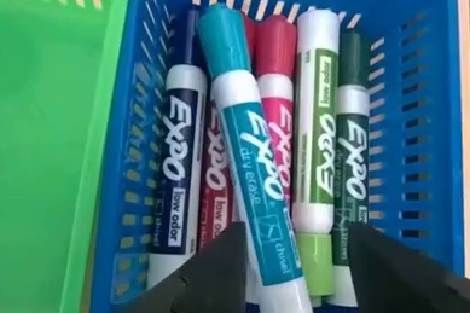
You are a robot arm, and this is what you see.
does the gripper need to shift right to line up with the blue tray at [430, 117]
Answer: Yes
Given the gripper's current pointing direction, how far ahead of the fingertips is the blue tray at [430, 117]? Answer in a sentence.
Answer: I'd say 0.042 m.
